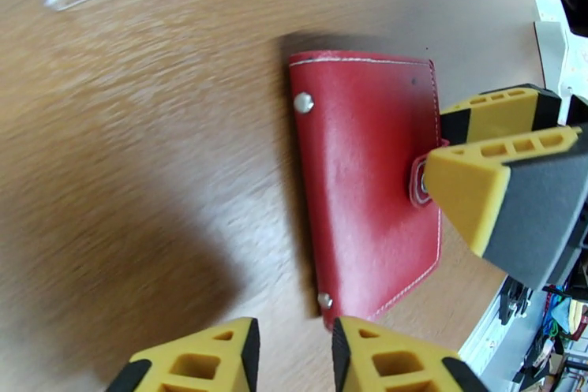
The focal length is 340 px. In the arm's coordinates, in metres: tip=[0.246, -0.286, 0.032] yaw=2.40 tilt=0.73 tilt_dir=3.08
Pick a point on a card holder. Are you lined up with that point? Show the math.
Card holder: at (363, 173)
Going straight down, the gripper lands at: (266, 295)
Gap right in the picture ≈ 0.030 m
Gap up in the picture ≈ 0.044 m
Picture right, in the arm's axes = (cos(yaw), sin(yaw)) = (cos(2.40), sin(2.40)) = (-0.737, 0.675)
Picture up, in the arm's axes = (-sin(yaw), cos(yaw)) = (-0.675, -0.737)
Move = gap right · picture right + gap up · picture up = 0.030 · (-0.737, 0.675) + 0.044 · (-0.675, -0.737) = (-0.052, -0.012) m
New position = tip + move = (0.246, -0.286) + (-0.052, -0.012) = (0.194, -0.298) m
Distance to move = √((-0.052)² + (-0.012)²) = 0.053 m
Lined up (within 0.02 m)? 0.053 ≥ 0.02, so no
